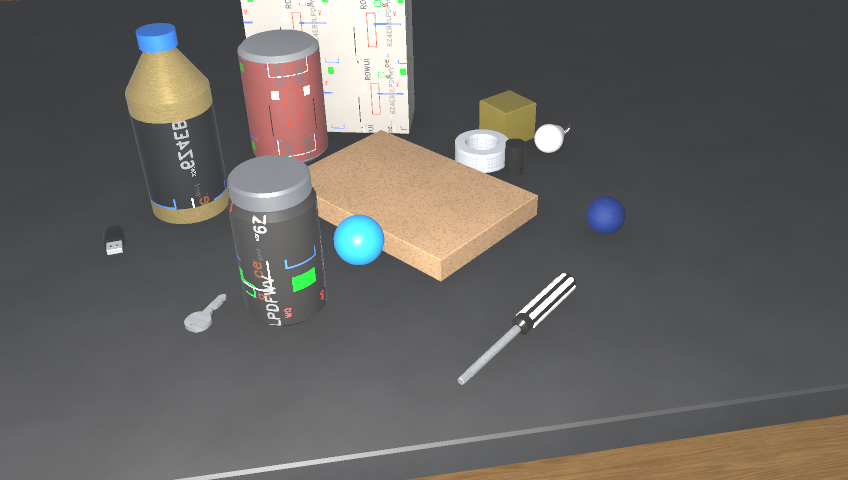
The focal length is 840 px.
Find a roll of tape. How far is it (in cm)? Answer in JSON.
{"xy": [481, 150], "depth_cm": 77.8}
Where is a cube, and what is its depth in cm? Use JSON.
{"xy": [508, 115], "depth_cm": 79.8}
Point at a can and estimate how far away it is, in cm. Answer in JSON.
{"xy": [284, 94], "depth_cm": 75.5}
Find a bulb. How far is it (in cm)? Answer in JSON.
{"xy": [551, 136], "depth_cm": 79.2}
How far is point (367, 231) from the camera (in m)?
0.642
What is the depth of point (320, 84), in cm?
78.1
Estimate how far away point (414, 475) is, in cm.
52.4
